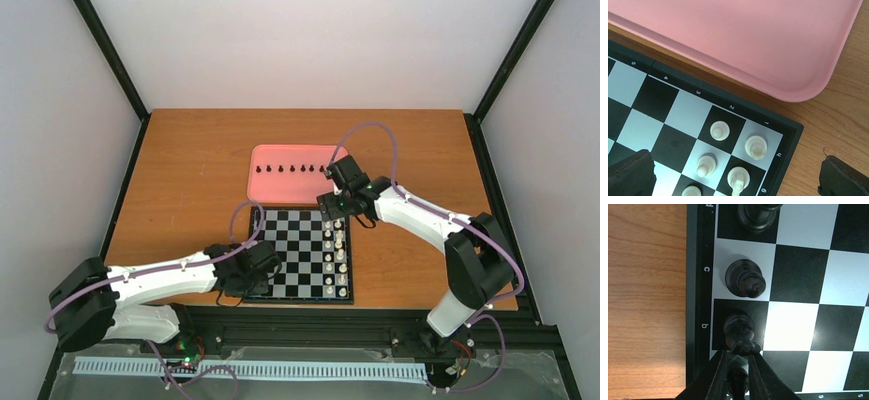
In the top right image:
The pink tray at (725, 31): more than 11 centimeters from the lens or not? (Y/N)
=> Y
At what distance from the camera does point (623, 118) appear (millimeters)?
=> around 173 millimeters
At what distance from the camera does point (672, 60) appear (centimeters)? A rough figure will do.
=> around 19 centimeters
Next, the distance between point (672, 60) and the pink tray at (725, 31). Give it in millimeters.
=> around 58 millimeters
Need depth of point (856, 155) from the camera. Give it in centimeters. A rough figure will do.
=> around 18 centimeters
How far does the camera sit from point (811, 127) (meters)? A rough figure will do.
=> around 0.18 meters
